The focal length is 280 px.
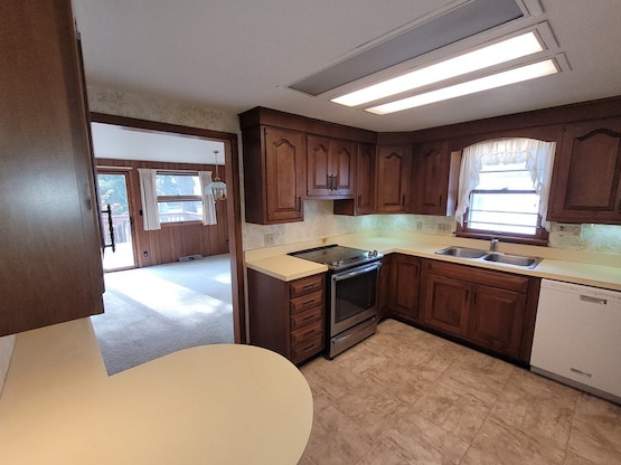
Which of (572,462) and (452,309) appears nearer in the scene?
(572,462)

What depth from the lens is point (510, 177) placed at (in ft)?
9.77

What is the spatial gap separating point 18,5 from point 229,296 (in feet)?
13.8

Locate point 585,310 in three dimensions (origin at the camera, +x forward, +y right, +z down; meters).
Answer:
(2.18, 2.05, 0.58)

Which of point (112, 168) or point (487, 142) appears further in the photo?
point (112, 168)

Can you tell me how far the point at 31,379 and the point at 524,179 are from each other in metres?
3.91

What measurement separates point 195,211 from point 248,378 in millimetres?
6519

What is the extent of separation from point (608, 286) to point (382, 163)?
86.2 inches

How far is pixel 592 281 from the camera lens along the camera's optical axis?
214cm

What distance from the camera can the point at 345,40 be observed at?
130 cm

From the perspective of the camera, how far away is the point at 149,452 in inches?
29.7

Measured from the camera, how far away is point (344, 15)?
1112mm

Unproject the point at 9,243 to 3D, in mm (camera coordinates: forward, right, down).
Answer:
(475, -537, 19)

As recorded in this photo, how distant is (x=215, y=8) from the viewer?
105cm

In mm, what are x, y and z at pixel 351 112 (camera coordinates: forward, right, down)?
(2458, 352, -1048)

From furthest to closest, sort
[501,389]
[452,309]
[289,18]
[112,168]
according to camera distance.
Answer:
[112,168]
[452,309]
[501,389]
[289,18]

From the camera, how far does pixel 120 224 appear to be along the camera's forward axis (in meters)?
5.92

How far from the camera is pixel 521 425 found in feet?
6.37

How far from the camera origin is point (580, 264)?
8.43 ft

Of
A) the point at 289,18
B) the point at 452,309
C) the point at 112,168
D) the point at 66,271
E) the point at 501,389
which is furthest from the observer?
the point at 112,168

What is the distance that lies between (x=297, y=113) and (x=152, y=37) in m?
1.39

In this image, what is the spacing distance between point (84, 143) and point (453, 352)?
3.20 m

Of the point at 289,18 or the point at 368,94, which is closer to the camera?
the point at 289,18
